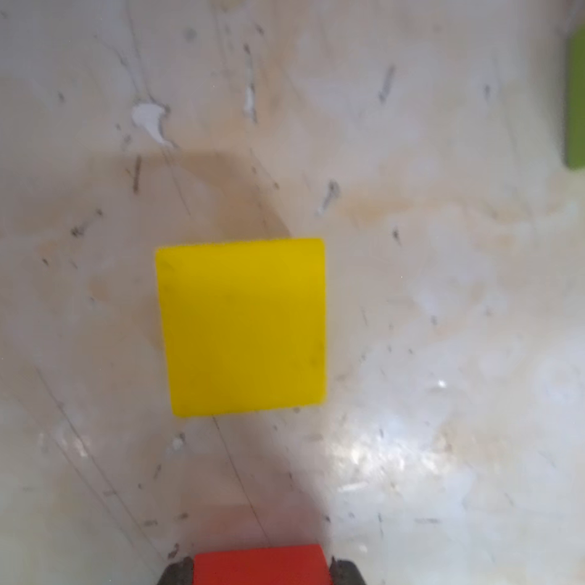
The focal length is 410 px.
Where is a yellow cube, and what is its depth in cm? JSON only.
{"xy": [239, 294], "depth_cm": 6.1}
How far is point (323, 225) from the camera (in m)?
0.084
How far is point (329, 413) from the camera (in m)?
0.094
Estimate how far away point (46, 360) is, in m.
0.085
